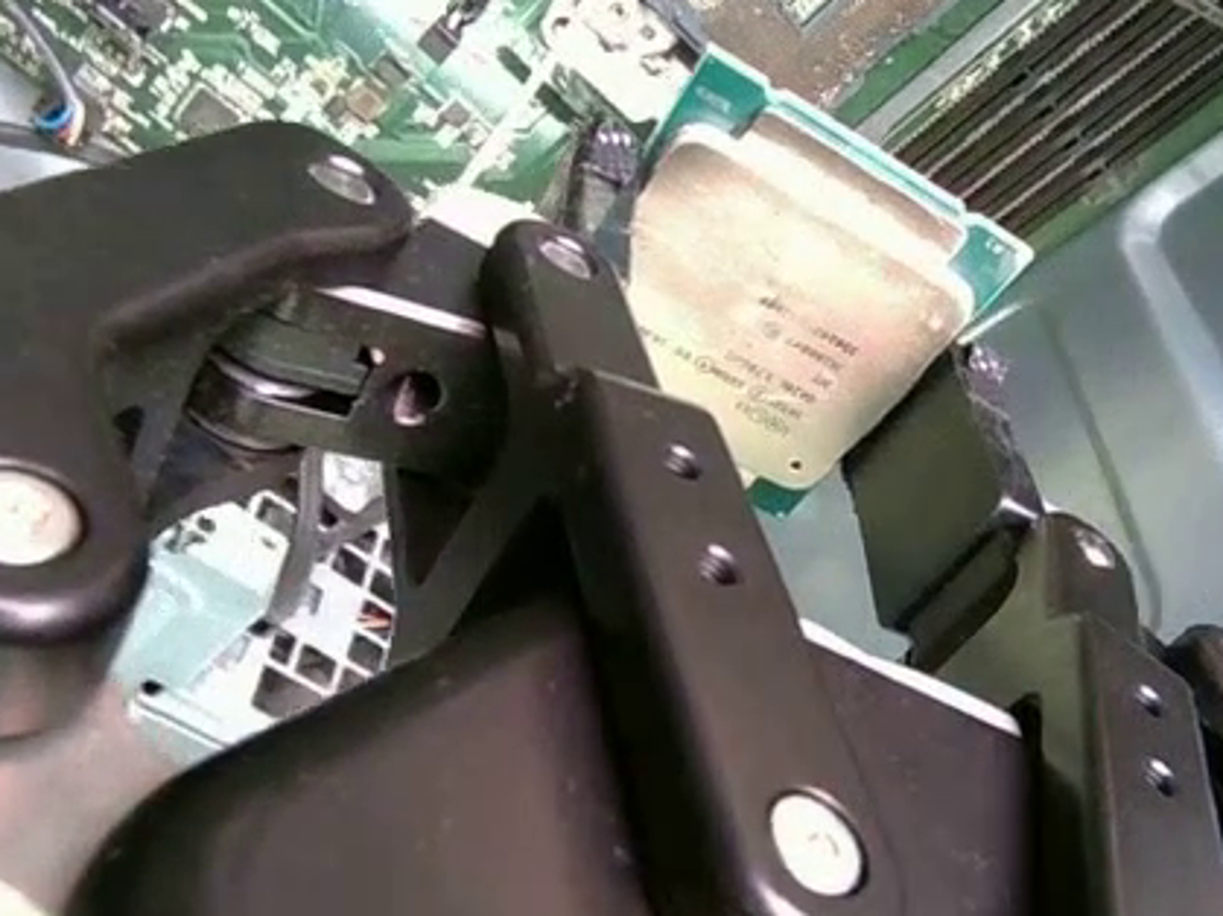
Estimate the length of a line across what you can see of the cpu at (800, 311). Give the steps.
Real size ≈ 4.4 cm
Endpoints: (633, 202), (912, 384)
Size in the image = √((912 - 633)² + (384 - 202)²) = 333 px
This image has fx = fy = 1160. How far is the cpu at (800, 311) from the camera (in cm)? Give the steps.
Depth = focal length × real size / size in the image = 1160 × 4.4 / 333 = 15.3 cm
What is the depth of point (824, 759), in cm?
7.4
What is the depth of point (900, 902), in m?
0.068
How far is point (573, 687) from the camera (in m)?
0.078
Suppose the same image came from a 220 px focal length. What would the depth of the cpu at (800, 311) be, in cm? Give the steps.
Depth = focal length × real size / size in the image = 220 × 4.4 / 333 = 2.9 cm
